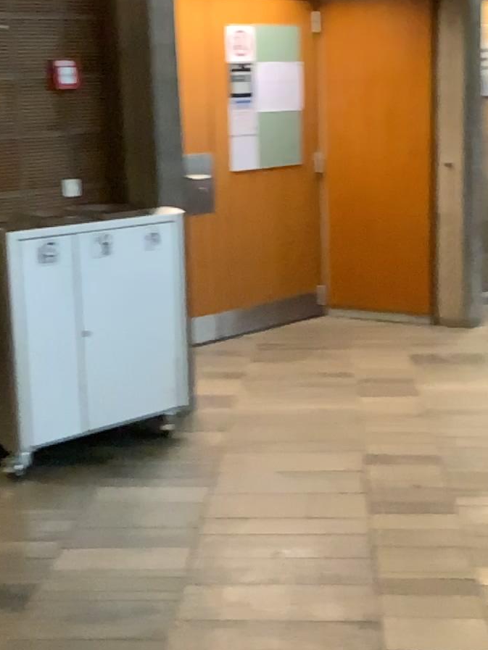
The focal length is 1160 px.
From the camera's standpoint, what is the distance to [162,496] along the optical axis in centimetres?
439

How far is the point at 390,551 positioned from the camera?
12.5 ft

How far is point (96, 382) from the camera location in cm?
493

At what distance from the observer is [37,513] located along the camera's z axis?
13.9ft

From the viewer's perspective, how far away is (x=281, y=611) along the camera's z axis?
341 cm

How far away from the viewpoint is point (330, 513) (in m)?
4.17

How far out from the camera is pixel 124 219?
16.3ft

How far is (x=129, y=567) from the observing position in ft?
12.3

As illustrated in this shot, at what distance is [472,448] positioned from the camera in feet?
15.9
